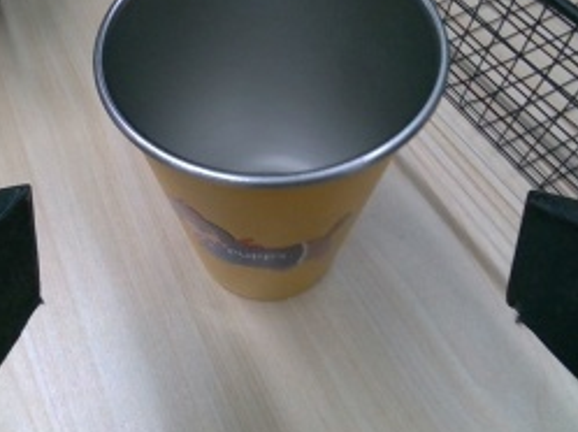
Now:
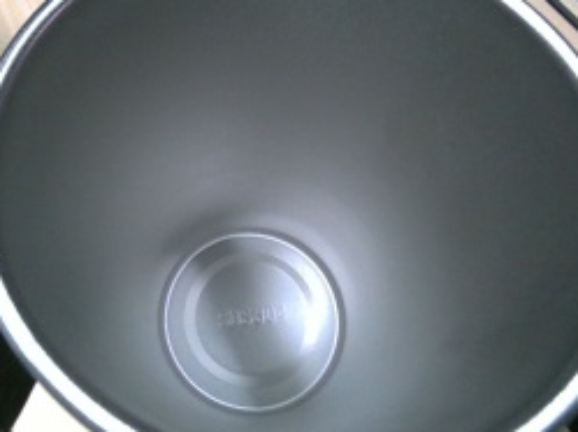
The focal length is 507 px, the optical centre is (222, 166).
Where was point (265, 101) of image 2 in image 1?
out of view
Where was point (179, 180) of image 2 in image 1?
out of view
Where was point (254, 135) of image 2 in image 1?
out of view
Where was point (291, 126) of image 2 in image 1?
out of view
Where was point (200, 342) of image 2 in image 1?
out of view
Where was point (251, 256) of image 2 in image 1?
out of view
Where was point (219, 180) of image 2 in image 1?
out of view
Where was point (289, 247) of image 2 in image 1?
out of view
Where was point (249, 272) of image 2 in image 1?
out of view
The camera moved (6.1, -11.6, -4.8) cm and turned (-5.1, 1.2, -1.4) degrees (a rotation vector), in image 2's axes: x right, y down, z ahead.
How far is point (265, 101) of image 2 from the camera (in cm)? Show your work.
In image 1: out of view, so can't triangulate
Depth ≈ 10.4 cm
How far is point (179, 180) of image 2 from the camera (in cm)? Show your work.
In image 1: out of view, so can't triangulate
Depth ≈ 11.2 cm
